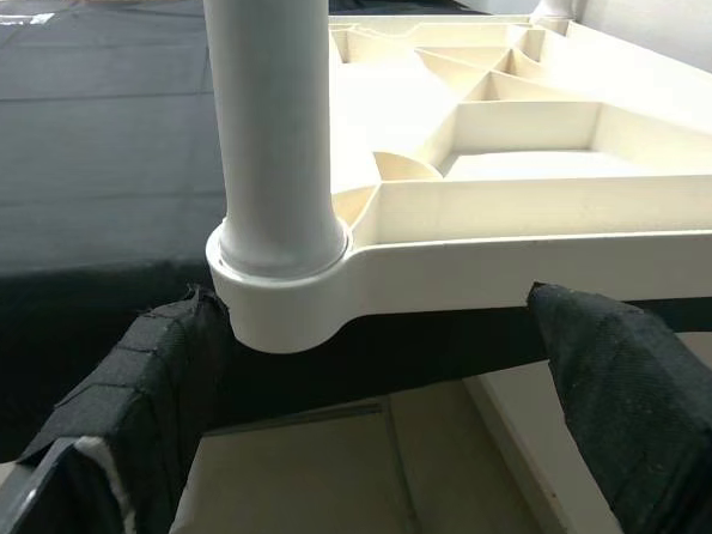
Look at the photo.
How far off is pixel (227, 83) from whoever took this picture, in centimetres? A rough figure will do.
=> Pixel (227, 83) has a depth from the camera of 15 centimetres.
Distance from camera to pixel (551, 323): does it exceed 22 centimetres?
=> nope
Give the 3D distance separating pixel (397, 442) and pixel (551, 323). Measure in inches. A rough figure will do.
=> Pixel (397, 442) and pixel (551, 323) are 35 inches apart.
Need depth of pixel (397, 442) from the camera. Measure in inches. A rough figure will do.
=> In this image, the depth of pixel (397, 442) is roughly 36 inches.
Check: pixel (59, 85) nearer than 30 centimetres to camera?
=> nope
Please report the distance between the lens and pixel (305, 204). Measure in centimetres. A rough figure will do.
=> The camera is separated from pixel (305, 204) by 18 centimetres.
